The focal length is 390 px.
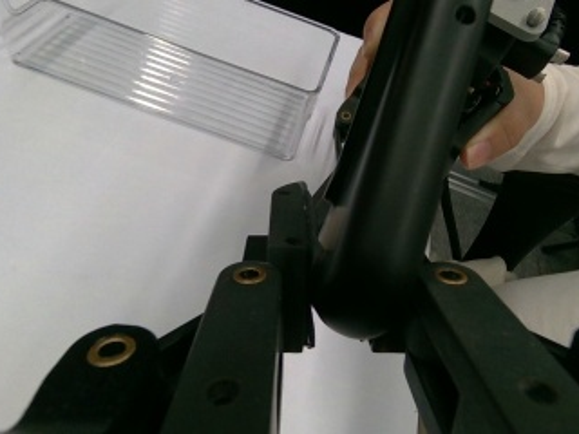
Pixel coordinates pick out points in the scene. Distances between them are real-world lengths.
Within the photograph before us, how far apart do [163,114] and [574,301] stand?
1.153 ft

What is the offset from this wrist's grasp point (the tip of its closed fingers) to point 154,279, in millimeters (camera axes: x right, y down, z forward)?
(-99, 32, 140)

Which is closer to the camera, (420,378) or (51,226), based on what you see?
(420,378)

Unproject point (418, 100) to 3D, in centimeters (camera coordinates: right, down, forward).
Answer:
(2.5, -2.2, 7.5)

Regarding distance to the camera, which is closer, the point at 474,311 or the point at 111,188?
the point at 474,311

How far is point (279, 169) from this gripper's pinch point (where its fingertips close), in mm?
225

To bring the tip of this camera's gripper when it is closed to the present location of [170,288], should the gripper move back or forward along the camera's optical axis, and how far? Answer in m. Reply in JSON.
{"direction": "forward", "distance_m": 0.139}

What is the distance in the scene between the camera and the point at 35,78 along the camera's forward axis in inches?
12.93

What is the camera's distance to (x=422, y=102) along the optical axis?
2.94 inches

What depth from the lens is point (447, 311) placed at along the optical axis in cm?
6.5

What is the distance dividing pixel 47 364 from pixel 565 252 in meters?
1.600

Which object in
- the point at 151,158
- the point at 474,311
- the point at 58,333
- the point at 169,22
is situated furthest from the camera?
the point at 169,22

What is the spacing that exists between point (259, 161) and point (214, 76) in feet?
0.362

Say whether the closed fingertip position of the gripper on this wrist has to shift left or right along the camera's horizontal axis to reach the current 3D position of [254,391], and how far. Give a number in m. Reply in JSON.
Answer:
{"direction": "left", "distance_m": 0.017}

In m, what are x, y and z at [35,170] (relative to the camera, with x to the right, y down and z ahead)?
(-0.179, -0.033, 0.280)

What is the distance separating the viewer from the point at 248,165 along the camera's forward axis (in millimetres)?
326

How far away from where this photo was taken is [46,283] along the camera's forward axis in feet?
0.778

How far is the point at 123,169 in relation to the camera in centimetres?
29.7

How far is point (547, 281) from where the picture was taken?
12.39 inches

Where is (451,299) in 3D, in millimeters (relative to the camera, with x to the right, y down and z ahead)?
(29, 15, 69)

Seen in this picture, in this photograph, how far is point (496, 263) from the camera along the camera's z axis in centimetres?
39.7

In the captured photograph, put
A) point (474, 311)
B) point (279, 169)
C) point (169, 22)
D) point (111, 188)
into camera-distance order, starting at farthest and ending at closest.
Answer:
point (169, 22) > point (279, 169) > point (111, 188) > point (474, 311)

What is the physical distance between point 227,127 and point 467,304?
0.305 m

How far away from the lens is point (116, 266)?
0.253m

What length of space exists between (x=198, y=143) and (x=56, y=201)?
0.113 metres

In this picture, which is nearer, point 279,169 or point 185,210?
point 185,210

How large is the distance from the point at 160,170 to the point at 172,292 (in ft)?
0.331
